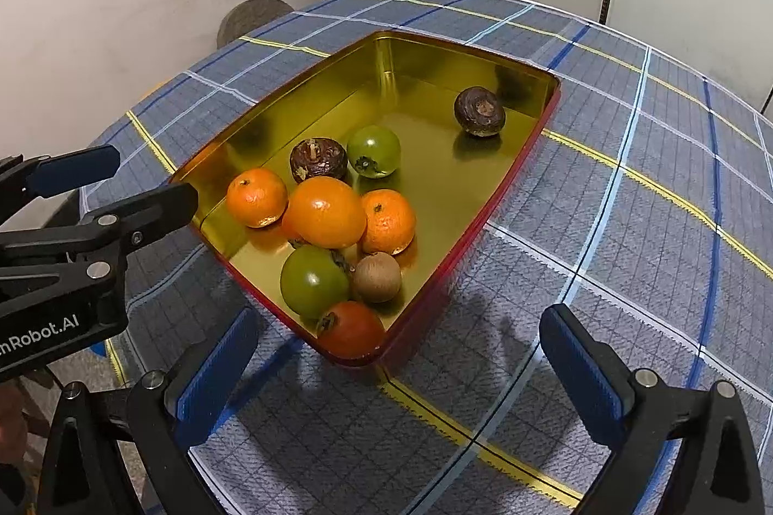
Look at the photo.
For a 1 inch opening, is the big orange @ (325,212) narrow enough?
No
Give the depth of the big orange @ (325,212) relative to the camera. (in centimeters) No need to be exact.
15 centimeters
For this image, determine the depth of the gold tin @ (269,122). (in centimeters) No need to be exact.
24 centimeters
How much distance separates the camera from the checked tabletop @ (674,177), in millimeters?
211 millimeters
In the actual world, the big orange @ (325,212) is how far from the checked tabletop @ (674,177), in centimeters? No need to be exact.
27 centimeters
